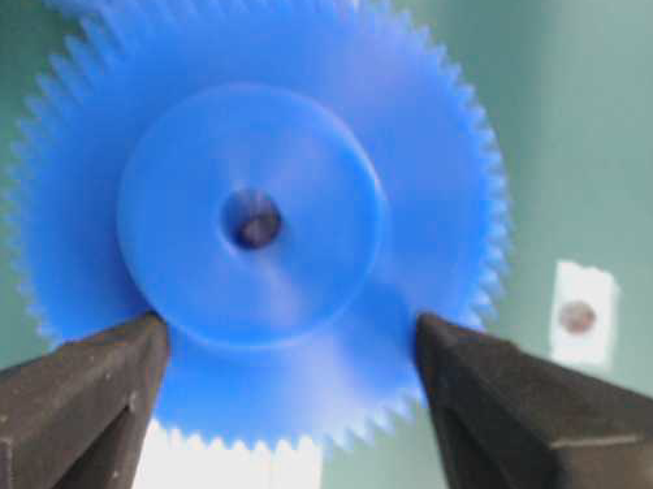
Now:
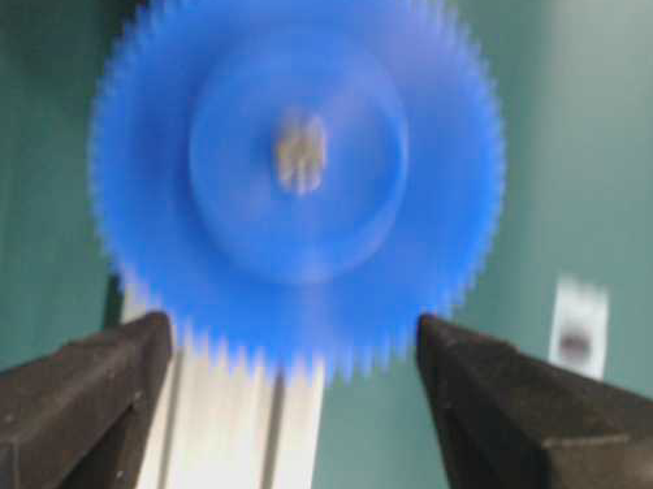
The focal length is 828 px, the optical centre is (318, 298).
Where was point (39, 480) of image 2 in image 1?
on the gripper
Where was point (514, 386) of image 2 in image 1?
on the gripper
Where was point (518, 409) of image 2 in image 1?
on the gripper
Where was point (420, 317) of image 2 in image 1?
on the gripper
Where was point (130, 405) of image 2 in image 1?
on the gripper
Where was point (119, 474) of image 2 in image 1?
on the gripper
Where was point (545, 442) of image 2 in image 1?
on the gripper
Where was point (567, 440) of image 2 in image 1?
on the gripper
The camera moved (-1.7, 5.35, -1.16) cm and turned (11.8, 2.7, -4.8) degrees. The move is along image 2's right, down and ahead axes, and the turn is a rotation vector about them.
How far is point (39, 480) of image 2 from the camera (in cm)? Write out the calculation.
Same point in image 1: it moves with the camera, so can't triangulate
Depth ≈ 10.6 cm
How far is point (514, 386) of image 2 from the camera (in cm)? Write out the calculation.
Same point in image 1: it moves with the camera, so can't triangulate
Depth ≈ 11.7 cm
